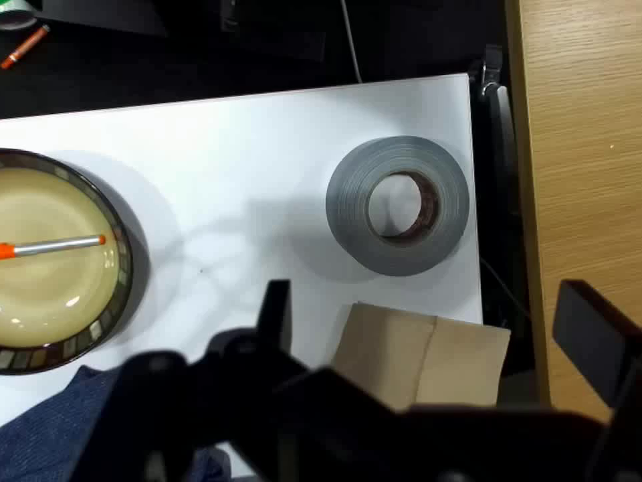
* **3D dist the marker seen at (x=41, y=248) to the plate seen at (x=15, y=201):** 49 mm
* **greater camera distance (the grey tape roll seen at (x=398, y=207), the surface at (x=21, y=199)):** the grey tape roll seen at (x=398, y=207)
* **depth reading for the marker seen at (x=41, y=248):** 466 mm
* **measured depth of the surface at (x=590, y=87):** 358 mm
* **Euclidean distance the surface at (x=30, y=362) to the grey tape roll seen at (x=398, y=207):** 402 mm
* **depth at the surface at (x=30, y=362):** 459 mm
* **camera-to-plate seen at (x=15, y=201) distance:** 461 mm
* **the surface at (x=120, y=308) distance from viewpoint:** 463 mm
